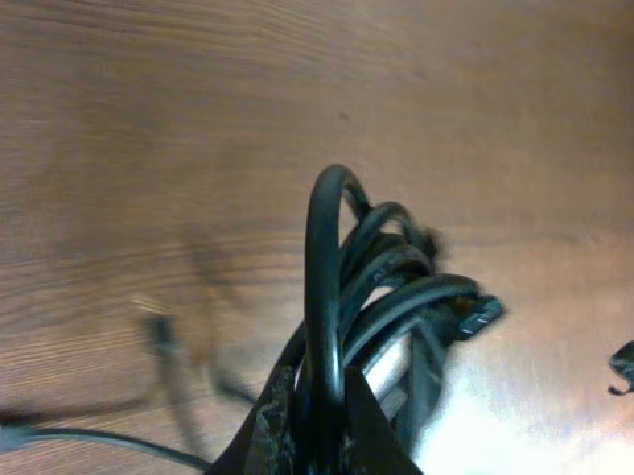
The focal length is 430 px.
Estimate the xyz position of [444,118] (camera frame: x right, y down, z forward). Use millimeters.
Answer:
(120, -113, 402)

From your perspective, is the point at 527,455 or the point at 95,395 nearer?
the point at 95,395

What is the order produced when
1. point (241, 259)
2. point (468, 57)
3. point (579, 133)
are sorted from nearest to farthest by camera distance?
point (241, 259) < point (468, 57) < point (579, 133)

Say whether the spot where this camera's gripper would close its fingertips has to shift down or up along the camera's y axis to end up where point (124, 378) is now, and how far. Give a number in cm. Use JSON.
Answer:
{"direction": "down", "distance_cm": 5.3}

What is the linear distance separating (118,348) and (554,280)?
0.441 m

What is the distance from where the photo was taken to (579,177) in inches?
19.84

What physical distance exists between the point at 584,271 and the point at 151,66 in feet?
1.662

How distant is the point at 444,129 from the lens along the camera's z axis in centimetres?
40.1

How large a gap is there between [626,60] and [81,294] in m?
0.700

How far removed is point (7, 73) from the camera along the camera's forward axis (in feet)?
0.800

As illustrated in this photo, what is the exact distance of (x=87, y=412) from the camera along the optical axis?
256 millimetres

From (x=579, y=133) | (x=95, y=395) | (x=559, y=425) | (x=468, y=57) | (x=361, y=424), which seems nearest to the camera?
(x=361, y=424)

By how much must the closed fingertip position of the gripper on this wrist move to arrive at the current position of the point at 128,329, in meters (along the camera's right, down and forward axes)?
(-0.118, 0.023, 0.173)

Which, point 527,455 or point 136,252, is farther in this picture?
point 527,455

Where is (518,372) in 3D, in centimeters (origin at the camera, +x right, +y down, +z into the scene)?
(21.0, 14.1, 44.0)

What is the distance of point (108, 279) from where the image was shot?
26.4 centimetres

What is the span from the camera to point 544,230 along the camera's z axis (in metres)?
0.468

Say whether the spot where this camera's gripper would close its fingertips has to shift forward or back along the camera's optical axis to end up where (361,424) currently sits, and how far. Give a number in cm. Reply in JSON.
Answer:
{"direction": "back", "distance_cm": 2.7}

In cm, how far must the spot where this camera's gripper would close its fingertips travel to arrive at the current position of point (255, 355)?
22.1

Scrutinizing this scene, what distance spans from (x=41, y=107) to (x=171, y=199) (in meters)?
0.088

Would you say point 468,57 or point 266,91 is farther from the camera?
point 468,57

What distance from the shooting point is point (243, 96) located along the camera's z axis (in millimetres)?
309

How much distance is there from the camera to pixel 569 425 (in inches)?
18.90

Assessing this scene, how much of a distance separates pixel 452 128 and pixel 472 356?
220 millimetres

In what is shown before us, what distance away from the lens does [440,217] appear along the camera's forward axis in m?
0.394

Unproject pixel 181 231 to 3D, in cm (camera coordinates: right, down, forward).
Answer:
(-8.9, -0.4, 28.5)

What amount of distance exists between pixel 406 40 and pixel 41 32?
0.920 ft
